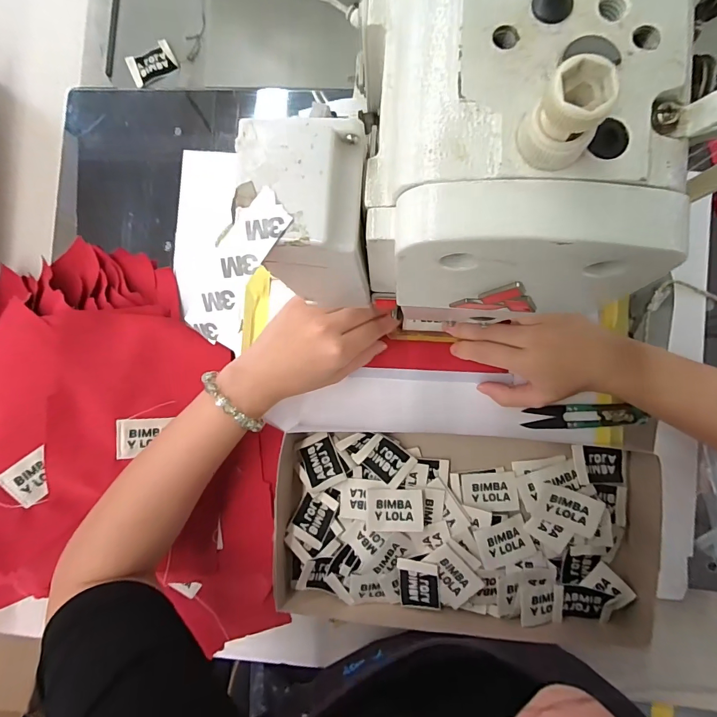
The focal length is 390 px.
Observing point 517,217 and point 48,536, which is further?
point 48,536

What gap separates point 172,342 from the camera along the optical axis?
379 millimetres

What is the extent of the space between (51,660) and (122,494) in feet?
0.346

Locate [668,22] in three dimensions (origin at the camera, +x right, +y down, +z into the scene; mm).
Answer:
(91, -99, 116)

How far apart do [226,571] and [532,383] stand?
337 mm

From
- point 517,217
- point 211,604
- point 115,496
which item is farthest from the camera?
point 211,604

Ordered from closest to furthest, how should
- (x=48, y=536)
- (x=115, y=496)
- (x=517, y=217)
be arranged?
1. (x=517, y=217)
2. (x=115, y=496)
3. (x=48, y=536)

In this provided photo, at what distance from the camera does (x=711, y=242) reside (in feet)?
1.188

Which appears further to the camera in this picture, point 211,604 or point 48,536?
point 211,604

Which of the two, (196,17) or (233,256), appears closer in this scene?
(233,256)

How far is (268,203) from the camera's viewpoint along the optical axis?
0.443 feet

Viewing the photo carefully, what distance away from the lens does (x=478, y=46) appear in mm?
121

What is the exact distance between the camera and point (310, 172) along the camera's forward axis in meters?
0.134

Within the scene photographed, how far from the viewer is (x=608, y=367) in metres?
0.327

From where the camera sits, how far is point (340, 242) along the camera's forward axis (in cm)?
13.9

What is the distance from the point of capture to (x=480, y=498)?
0.359m

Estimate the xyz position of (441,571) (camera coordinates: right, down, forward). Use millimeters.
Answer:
(72, 184, 339)

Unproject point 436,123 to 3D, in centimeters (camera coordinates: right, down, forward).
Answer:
(2.5, -7.5, 12.5)

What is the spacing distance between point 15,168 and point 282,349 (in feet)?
1.312

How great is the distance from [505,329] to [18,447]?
411 mm

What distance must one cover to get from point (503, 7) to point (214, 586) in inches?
18.35

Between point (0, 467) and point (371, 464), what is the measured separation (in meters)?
0.308

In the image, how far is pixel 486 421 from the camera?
0.366 metres
